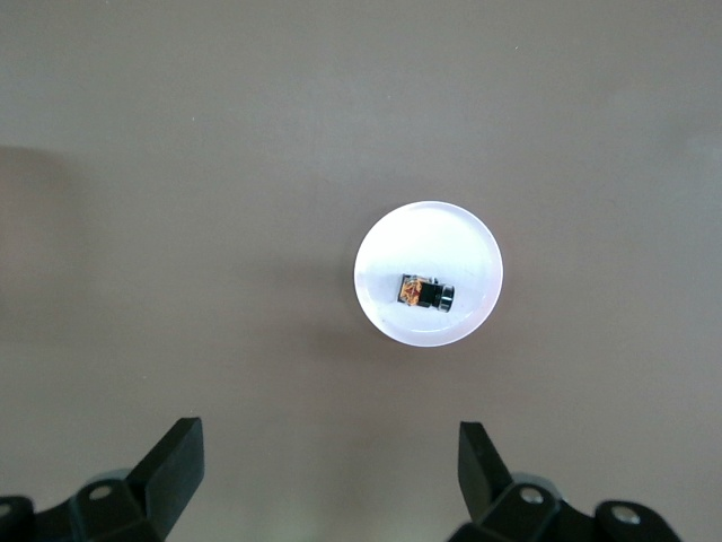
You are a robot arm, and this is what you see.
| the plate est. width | 7.3 inches. |
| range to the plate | 21.6 inches. |
